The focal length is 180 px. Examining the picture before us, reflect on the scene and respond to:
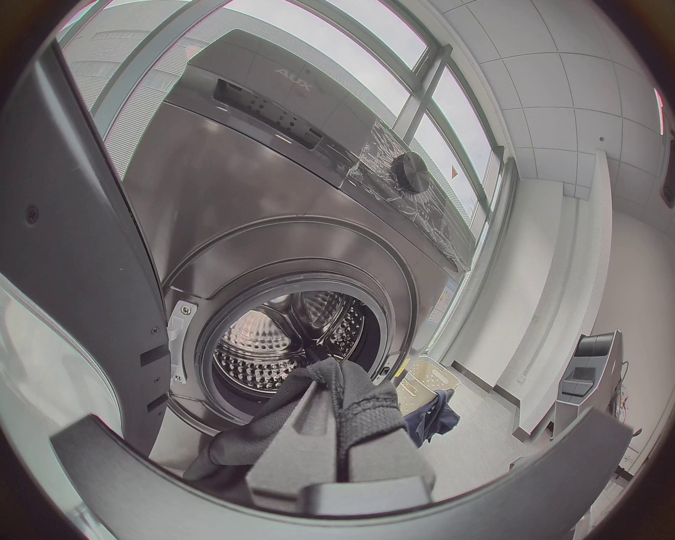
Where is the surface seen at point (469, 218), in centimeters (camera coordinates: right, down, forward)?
(151.5, -57.8, 175.9)

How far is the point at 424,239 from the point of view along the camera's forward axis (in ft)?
0.905

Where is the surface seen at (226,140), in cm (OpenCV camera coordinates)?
(-10.2, -11.9, 13.1)

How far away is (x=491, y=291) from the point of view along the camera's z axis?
1.781 m

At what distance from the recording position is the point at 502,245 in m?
1.767

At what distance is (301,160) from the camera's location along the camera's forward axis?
166 mm

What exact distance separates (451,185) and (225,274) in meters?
1.886

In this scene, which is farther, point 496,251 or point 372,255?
point 496,251

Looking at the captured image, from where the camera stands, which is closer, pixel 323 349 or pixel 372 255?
pixel 372 255

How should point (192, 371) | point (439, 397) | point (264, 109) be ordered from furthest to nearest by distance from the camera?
point (439, 397) > point (192, 371) > point (264, 109)

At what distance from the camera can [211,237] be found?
0.156m

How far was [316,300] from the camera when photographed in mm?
579

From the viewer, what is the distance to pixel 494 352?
1.566 m

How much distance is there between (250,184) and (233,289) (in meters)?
0.111

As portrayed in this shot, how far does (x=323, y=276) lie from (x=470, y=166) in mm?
2070

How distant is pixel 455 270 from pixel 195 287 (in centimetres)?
45.5

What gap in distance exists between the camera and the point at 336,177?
18.5cm

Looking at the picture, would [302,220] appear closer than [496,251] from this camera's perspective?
Yes

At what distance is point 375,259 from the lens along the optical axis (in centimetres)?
25.7

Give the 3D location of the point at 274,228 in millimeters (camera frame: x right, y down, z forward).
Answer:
(-65, -43, 183)

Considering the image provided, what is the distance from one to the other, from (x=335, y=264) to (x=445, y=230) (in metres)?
0.213

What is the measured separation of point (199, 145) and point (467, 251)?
1.573 feet

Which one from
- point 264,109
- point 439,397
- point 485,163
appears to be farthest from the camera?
point 485,163
